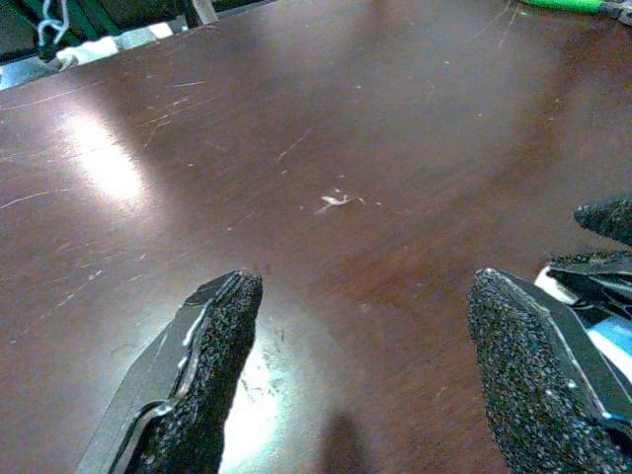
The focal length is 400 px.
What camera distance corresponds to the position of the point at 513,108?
273mm

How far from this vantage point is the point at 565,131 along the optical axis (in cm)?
25.5

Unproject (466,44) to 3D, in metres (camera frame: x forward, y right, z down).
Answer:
(0.325, 0.117, -0.153)

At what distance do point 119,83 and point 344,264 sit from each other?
0.856 ft

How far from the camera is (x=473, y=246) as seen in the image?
0.21 m

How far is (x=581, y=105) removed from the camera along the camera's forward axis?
0.27 metres

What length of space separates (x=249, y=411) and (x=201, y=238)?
101 millimetres

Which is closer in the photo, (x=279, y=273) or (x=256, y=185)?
(x=279, y=273)

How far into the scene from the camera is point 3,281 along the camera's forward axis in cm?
21.7

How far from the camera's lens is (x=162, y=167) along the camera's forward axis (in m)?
0.27

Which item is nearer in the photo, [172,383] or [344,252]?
[172,383]

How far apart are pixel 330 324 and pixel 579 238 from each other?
135mm

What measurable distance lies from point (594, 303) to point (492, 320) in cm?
11.4

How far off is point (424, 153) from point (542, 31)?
0.585ft

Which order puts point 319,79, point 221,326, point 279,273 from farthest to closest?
point 319,79, point 279,273, point 221,326

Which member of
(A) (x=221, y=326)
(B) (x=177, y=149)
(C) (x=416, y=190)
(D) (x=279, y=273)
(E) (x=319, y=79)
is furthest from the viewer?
(E) (x=319, y=79)

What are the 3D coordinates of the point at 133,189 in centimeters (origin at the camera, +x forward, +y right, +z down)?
(25.7, -12.0, -2.9)

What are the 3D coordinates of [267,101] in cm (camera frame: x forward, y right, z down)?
(30.3, -4.1, -10.0)

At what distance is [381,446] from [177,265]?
0.14 meters

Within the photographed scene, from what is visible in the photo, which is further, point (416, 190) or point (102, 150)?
point (102, 150)

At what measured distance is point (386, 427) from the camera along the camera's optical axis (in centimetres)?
16.0

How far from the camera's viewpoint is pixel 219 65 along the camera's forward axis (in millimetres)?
339

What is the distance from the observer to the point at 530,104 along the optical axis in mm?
274
